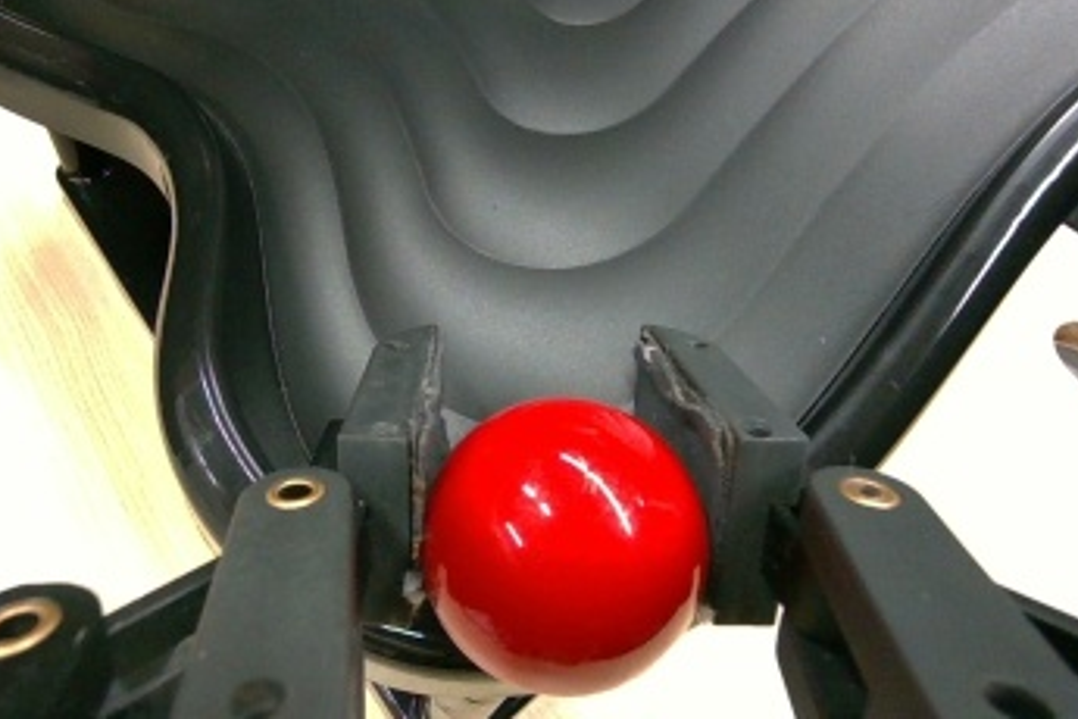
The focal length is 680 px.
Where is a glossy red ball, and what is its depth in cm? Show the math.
Pixel: (563, 545)
Edge pixels: (423, 547), (707, 547)
Size in pixels = 707 - 423 = 284 px
True size: about 3.1 cm
Distance from the camera = focal length * true size / size in pixels = 680 * 3.1 / 284 = 7.4 cm
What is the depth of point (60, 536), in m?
0.203
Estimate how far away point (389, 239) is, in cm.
16.1
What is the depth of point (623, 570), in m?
0.068
